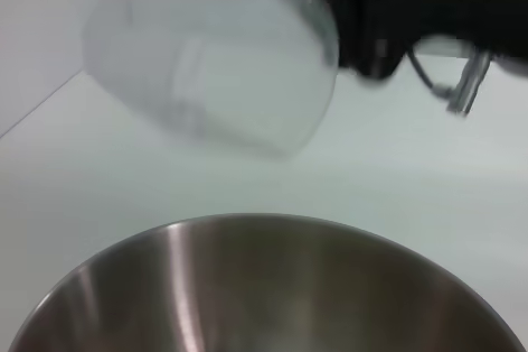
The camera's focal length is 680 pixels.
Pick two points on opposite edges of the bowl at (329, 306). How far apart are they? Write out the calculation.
True span ~ 21.9 cm
Edges: (13, 342), (518, 342)
Span in pixels = 518 - 13 = 505 px
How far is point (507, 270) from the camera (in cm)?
46.9
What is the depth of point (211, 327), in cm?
38.6
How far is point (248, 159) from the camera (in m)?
0.598
